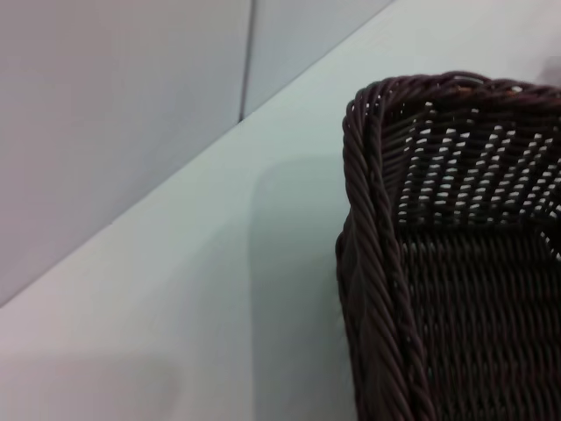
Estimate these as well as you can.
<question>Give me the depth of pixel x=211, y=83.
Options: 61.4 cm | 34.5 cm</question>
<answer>34.5 cm</answer>
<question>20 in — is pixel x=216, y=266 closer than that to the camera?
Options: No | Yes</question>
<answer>Yes</answer>
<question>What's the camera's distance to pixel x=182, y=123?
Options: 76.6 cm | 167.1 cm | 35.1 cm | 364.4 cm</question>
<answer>35.1 cm</answer>
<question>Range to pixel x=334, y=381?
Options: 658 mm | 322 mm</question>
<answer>322 mm</answer>
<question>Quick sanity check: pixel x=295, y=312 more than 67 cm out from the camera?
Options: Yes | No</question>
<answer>No</answer>
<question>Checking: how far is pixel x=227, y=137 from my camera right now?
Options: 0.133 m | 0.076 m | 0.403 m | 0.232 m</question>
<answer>0.403 m</answer>
